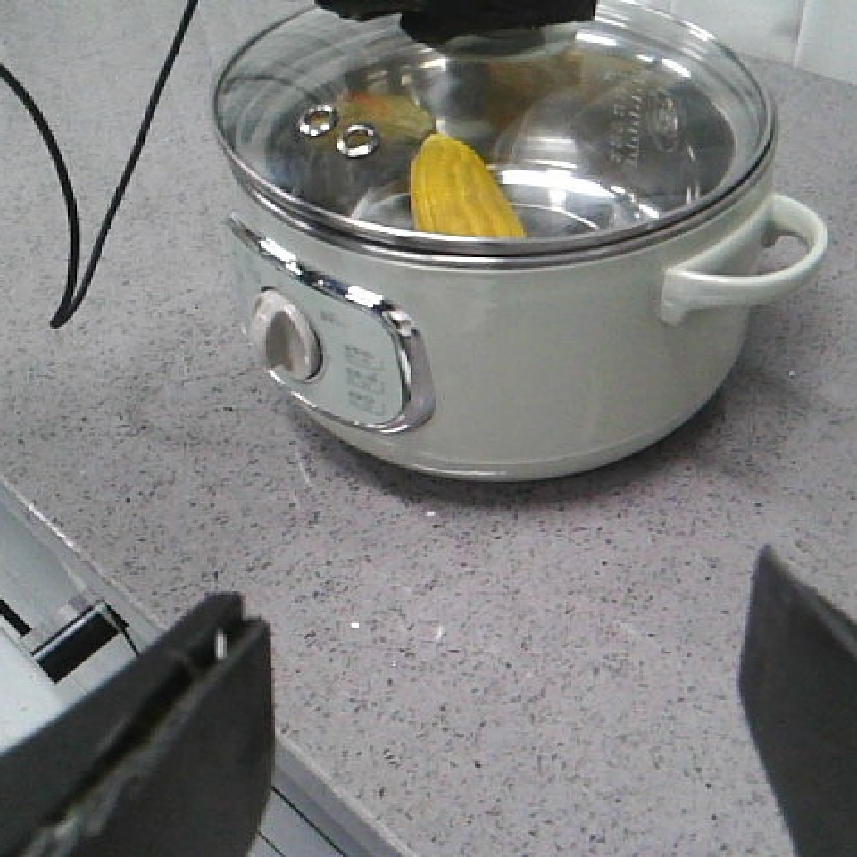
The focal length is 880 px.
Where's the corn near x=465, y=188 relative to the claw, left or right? left
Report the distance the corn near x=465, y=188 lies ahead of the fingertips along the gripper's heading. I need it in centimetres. 32.8 cm
